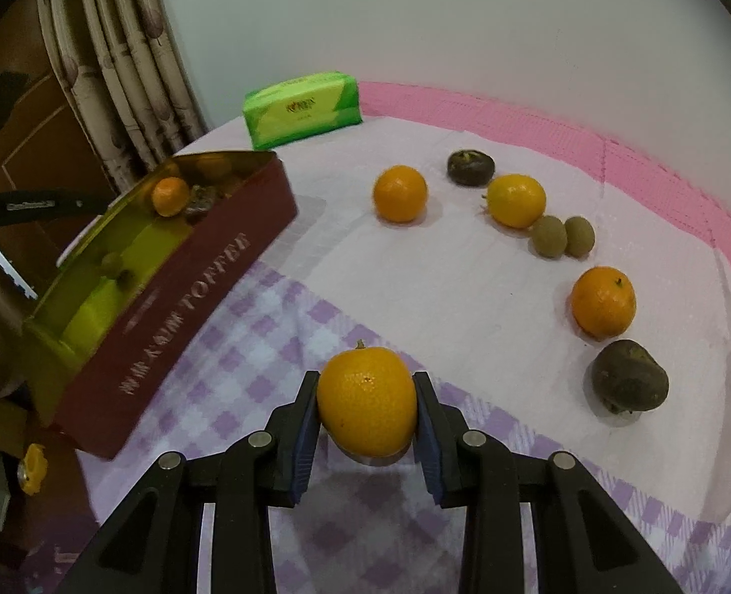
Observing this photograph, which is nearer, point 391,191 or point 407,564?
point 407,564

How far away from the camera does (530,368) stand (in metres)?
0.13

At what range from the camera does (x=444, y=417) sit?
83mm

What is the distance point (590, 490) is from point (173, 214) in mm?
347

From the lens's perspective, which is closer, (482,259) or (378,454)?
(378,454)

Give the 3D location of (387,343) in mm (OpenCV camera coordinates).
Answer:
(10, 22, 147)

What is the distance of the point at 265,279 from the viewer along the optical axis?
0.618ft

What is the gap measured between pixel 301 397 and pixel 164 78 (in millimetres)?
1263

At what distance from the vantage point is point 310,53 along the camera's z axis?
1.572 feet

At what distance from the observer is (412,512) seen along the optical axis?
0.323 feet

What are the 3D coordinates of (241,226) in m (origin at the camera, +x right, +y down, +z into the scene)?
(-0.078, -0.045, 0.179)

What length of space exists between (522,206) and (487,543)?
7.10 inches

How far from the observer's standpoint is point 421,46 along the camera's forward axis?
35.5cm

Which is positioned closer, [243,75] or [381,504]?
[381,504]

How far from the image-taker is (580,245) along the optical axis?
15.7 centimetres

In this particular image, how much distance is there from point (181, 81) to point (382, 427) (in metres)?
1.28

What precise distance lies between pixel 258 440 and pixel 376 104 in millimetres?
436

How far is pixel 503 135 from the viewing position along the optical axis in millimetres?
277

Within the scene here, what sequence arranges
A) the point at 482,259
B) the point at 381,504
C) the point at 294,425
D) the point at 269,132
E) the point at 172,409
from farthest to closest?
the point at 269,132
the point at 482,259
the point at 172,409
the point at 381,504
the point at 294,425

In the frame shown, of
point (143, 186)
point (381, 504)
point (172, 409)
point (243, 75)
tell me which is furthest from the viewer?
point (243, 75)

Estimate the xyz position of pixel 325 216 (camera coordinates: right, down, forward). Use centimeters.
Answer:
(-2.9, -5.9, 22.0)

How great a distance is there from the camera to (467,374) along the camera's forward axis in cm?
13.3

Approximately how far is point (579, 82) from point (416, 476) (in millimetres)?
455
